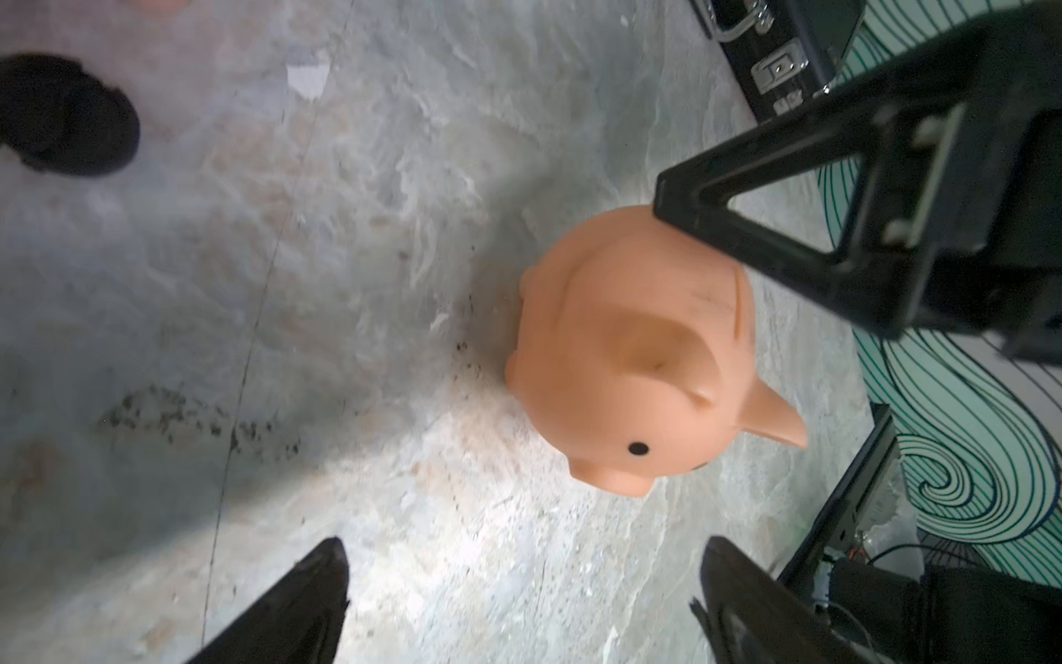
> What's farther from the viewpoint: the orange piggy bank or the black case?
the black case
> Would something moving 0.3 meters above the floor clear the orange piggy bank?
yes
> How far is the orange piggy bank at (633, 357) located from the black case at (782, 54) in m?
0.384 meters
